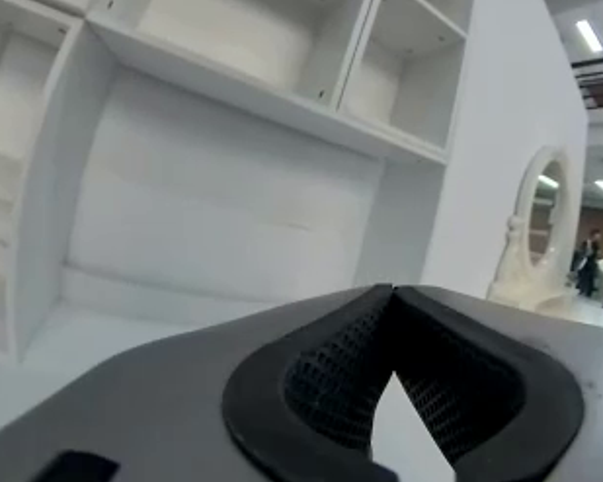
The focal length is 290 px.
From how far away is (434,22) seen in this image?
0.49 metres

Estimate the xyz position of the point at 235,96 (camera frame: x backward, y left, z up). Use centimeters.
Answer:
(-51.1, 13.4, 25.7)

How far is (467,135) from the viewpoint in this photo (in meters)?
0.90

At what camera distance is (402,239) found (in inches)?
27.13

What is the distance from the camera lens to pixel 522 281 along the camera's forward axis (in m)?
1.19

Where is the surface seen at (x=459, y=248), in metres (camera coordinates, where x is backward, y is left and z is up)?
(-1.020, -0.577, -0.056)

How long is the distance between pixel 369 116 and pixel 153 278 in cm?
66.2

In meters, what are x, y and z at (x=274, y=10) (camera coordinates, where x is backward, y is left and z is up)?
(-0.569, 0.097, 0.528)

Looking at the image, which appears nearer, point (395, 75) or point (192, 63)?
point (192, 63)

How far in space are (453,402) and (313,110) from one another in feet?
1.45

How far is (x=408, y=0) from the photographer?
0.45 m

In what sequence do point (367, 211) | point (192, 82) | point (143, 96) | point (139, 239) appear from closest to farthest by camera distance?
point (192, 82) → point (143, 96) → point (139, 239) → point (367, 211)

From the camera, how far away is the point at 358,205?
801 millimetres

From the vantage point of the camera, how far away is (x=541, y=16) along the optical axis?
940 mm

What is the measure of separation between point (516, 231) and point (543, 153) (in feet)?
1.49

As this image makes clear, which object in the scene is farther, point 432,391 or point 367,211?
point 367,211

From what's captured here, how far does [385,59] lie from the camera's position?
69.9cm

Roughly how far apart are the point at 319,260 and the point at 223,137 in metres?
0.39

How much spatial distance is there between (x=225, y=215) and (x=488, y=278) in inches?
43.41

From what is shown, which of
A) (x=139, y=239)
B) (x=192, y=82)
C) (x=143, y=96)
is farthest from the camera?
(x=139, y=239)

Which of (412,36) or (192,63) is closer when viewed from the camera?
(192,63)

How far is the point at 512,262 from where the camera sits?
1158 mm

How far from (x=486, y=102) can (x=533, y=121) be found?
451 mm
